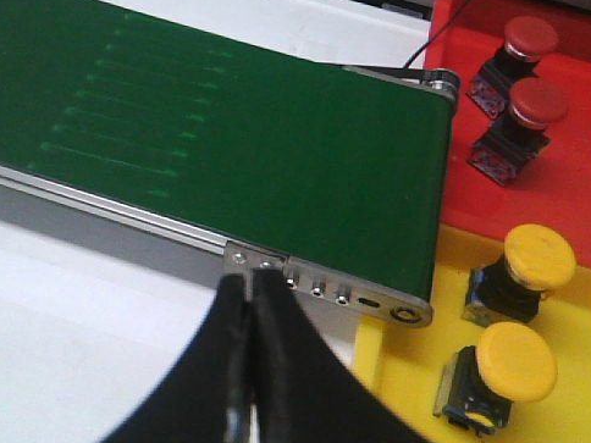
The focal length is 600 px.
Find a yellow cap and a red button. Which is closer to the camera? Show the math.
Yellow cap: at (517, 364), depth ≈ 28.6 cm
Red button: at (539, 103), depth ≈ 39.0 cm
Comparison: 28.6 < 39.0
Closer to the camera: yellow cap
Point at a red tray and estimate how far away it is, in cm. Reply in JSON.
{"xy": [580, 188], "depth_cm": 44.7}
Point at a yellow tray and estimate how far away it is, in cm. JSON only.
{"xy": [590, 322], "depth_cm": 38.4}
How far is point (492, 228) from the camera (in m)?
0.384
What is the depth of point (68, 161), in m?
0.340
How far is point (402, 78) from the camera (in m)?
0.413
